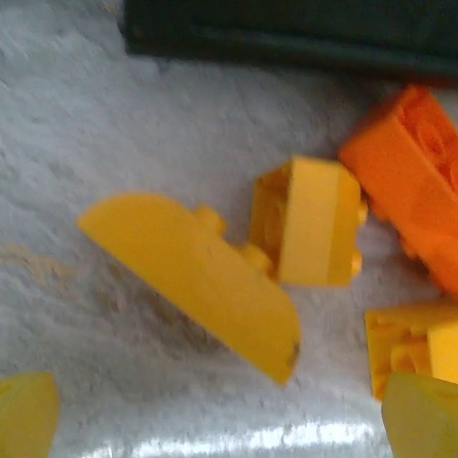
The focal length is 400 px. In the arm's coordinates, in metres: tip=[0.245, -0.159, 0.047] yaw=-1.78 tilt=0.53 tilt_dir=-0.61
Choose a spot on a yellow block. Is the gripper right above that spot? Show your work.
Yellow block: pixel (174, 247)
Spot straight below the gripper: (195, 359)
Error right in the picture ≈ -0.010 m
Error up in the picture ≈ 0.035 m
Picture right, in the arm's axes = (cos(yaw), sin(yaw)) = (cos(-1.78), sin(-1.78)) = (-0.208, -0.978)
Picture up, in the arm's axes = (-sin(yaw), cos(yaw)) = (0.978, -0.208)
Move = error right * picture right + error up * picture up = -0.010 * (-0.208, -0.978) + 0.035 * (0.978, -0.208) = (0.036, 0.003) m
New position = tip + move = (0.245, -0.159) + (0.036, 0.003) = (0.281, -0.156) m
Distance to move = sqrt(0.036^2 + 0.003^2) = 0.036 m
Lined up (within 0.02 m)? 0.036 >= 0.02, so no
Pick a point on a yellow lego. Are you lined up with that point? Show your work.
Yellow lego: pixel (308, 206)
Spot straight below the gripper: (195, 359)
Error right in the picture ≈ 0.023 m
Error up in the picture ≈ 0.045 m
Picture right, in the arm's axes = (cos(yaw), sin(yaw)) = (cos(-1.78), sin(-1.78)) = (-0.208, -0.978)
Picture up, in the arm's axes = (-sin(yaw), cos(yaw)) = (0.978, -0.208)
Move = error right * picture right + error up * picture up = 0.023 * (-0.208, -0.978) + 0.045 * (0.978, -0.208) = (0.039, -0.032) m
New position = tip + move = (0.245, -0.159) + (0.039, -0.032) = (0.284, -0.191) m
Distance to move = sqrt(0.039^2 + (-0.032)^2) = 0.050 m
Lined up (within 0.02 m)? 0.050 >= 0.02, so no
